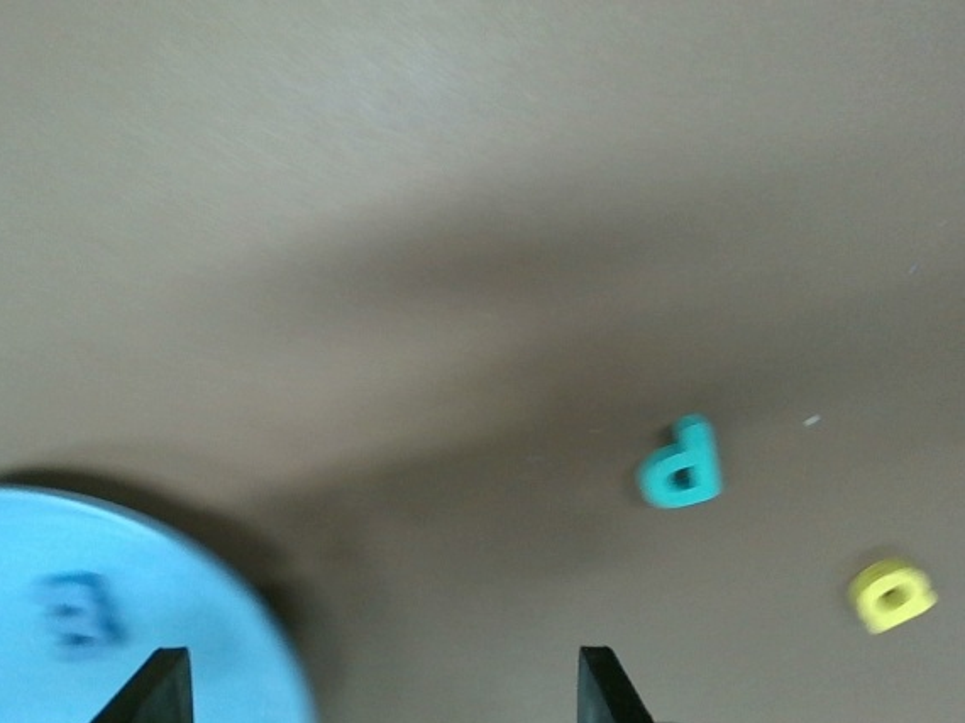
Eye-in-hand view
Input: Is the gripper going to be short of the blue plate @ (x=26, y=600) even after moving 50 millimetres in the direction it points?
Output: yep
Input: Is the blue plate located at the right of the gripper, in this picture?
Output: nope
